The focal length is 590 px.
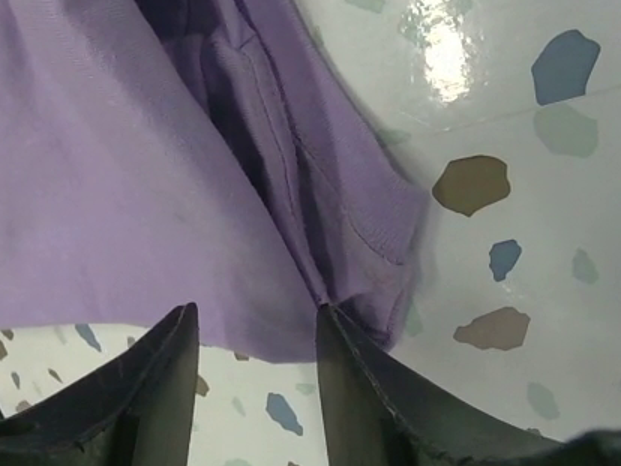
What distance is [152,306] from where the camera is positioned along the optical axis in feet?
0.641

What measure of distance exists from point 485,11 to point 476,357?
89 mm

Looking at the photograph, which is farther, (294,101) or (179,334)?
(294,101)

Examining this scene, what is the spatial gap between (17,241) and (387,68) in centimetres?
14.6

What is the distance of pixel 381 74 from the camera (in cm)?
14.7

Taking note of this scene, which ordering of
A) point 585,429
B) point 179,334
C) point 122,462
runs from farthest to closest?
point 585,429 > point 179,334 > point 122,462

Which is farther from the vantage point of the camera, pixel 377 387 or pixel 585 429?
pixel 585 429

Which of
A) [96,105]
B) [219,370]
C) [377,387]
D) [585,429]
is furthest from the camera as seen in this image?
[219,370]

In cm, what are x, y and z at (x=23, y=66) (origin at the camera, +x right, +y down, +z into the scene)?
(-8.3, -4.8, 16.5)

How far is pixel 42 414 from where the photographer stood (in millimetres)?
78

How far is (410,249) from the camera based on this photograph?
16.1cm

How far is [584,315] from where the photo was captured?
147 millimetres

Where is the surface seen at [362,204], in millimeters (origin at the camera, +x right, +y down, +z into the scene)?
(13, -7, 155)

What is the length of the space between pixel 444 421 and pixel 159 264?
12.2 cm

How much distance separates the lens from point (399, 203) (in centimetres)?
15.4

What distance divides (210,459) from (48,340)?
3.93 inches

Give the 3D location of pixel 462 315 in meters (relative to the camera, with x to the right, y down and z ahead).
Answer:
(0.041, 0.022, 0.163)

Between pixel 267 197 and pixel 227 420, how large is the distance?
0.115m

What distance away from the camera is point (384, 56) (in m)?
0.146

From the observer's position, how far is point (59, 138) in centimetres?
17.5

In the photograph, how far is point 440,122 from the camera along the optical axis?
5.72 inches

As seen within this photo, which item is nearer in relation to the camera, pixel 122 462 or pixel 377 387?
pixel 122 462

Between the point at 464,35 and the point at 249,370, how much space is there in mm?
135
